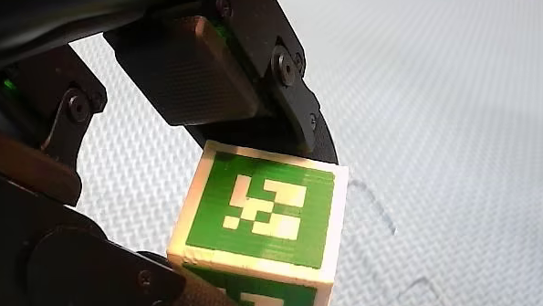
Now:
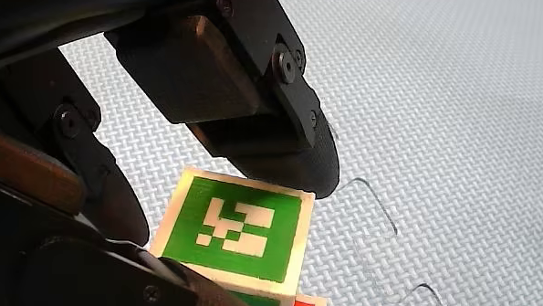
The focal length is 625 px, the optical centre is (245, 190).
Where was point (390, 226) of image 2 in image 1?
[387, 226]
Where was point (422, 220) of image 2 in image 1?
[418, 220]
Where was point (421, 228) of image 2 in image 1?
[418, 228]
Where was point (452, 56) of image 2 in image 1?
[442, 72]
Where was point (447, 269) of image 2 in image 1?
[445, 265]
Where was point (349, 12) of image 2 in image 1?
[342, 31]
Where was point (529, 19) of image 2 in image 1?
[517, 40]
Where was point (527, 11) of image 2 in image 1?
[515, 32]
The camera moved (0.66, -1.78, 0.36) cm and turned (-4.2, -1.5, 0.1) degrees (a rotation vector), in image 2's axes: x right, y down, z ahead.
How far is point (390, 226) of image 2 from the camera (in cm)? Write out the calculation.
In image 1: (387, 226)
Lens distortion: small
Corrected for the turn = (387, 226) rotated by (4.2, 1.5, -0.1) degrees = (404, 180)
Disparity in y = 180 - 226 = -46 px
Pixels from centre = 180 - 190 = -10 px
Depth = (focal length * move down - pixels from centre * move ahead) / disparity = (625 * (-1.78) - (-10) * 0.36) / (-46) = (-1112.5 - (-3.6)) / (-46) = -1108.9 / (-46) = 24.1 cm
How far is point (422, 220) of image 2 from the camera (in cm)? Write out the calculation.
In image 1: (418, 220)
Lens distortion: too large to triangulate
Estimated depth ~ 24.0 cm
